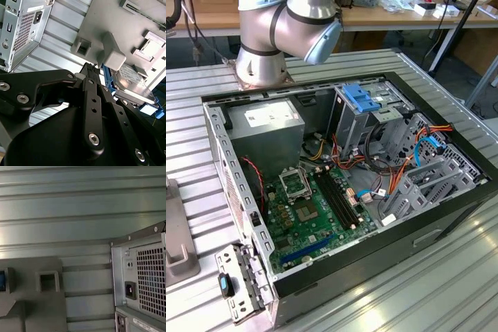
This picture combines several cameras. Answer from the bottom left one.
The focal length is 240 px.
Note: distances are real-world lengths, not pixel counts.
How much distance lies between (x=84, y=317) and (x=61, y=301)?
0.045 metres

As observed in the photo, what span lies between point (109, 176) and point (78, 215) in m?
0.083

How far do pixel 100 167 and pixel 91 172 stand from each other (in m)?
0.017

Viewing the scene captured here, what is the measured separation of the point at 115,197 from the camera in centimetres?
39.7

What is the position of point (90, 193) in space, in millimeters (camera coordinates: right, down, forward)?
(12, -88, 391)

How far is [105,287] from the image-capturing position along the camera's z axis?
38.2cm

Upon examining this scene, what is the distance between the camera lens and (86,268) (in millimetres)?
379

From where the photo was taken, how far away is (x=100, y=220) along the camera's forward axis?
1.279 ft

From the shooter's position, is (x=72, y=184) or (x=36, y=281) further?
(x=72, y=184)

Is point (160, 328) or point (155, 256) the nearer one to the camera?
point (160, 328)

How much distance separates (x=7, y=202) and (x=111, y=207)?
16.6 cm

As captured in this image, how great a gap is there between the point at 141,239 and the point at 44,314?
18.1 cm

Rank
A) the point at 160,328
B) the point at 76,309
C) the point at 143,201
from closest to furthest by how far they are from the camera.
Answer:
the point at 160,328, the point at 76,309, the point at 143,201

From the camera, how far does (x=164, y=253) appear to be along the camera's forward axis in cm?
22.6

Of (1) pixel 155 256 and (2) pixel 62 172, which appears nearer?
(1) pixel 155 256

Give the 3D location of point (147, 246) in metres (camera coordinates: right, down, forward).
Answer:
(0.074, -0.002, 0.293)

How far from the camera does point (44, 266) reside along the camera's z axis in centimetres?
36.4

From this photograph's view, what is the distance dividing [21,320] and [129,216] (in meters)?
0.253

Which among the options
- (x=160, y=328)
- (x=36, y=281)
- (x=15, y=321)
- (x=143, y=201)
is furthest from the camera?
(x=143, y=201)

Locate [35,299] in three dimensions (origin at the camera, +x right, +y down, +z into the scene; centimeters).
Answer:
(-7.3, 7.7, 35.6)

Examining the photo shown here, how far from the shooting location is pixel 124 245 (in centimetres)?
35.0

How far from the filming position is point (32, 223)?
370 millimetres

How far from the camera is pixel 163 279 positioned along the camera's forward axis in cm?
26.1
